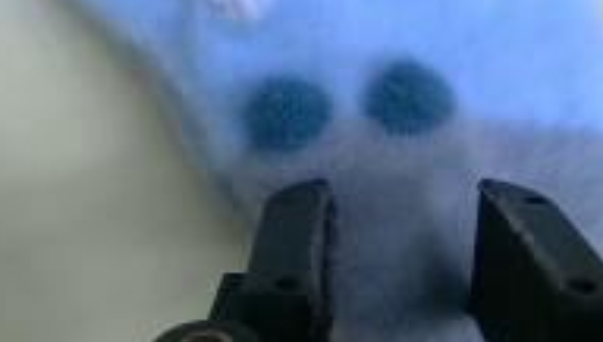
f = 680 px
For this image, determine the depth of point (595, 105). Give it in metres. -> 0.101 metres
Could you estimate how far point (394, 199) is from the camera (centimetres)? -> 9.5 centimetres
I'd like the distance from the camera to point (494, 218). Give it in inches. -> 3.4 inches
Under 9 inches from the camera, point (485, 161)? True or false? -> True
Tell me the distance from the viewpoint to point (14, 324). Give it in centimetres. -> 12.8 centimetres
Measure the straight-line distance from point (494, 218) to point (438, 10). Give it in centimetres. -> 3.2 centimetres
